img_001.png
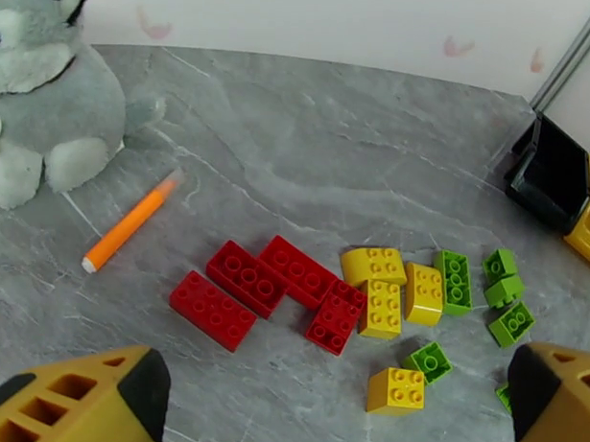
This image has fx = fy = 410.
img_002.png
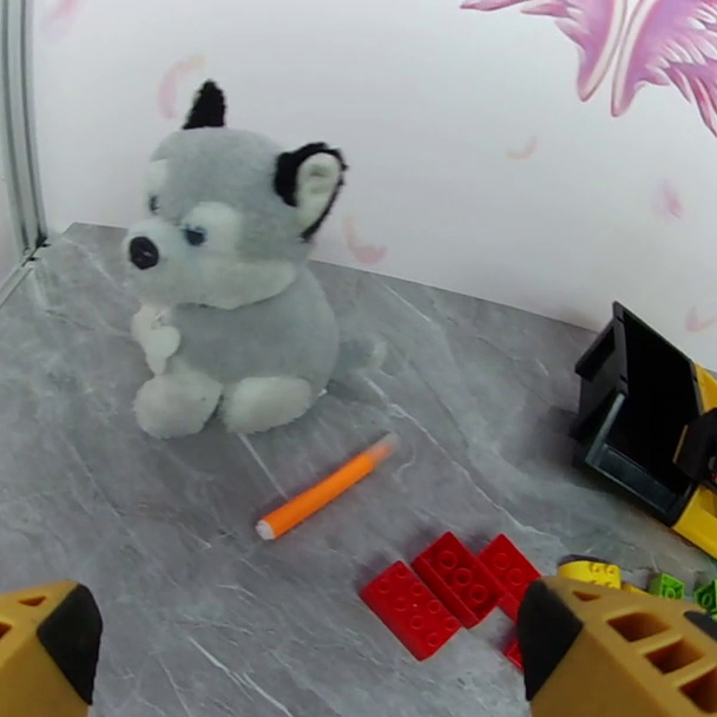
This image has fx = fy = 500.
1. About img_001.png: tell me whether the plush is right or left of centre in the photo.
left
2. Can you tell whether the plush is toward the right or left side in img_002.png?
left
